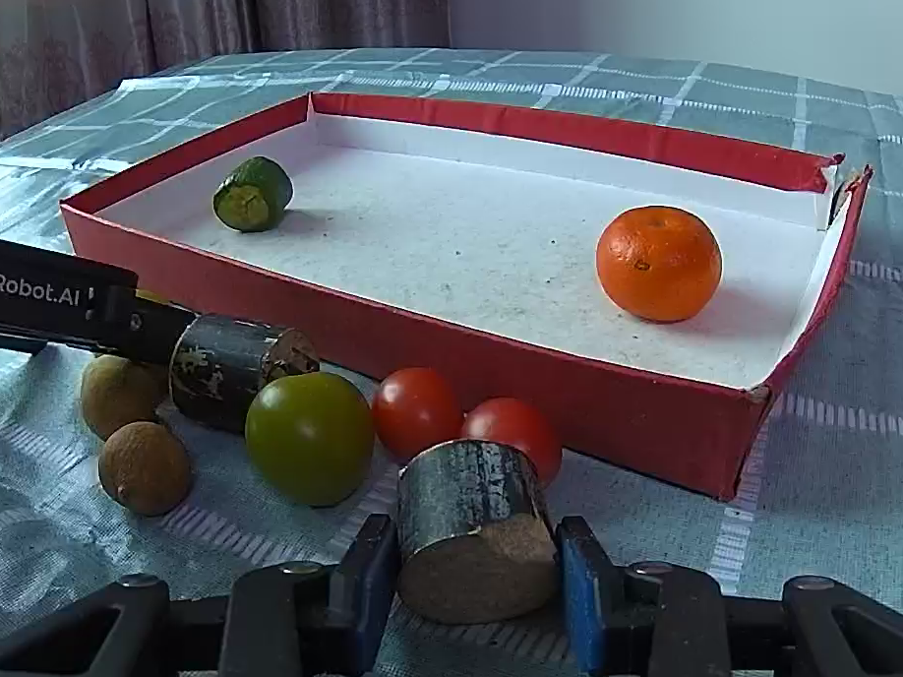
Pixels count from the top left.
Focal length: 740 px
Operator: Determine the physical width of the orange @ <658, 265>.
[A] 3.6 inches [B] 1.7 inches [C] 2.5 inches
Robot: B
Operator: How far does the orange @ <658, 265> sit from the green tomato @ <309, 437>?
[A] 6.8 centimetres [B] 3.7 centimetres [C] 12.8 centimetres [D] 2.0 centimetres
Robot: C
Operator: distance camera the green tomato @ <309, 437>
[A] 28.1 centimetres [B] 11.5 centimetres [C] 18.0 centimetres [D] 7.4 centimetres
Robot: C
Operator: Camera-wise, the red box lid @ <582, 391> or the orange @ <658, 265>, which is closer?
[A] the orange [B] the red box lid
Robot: B
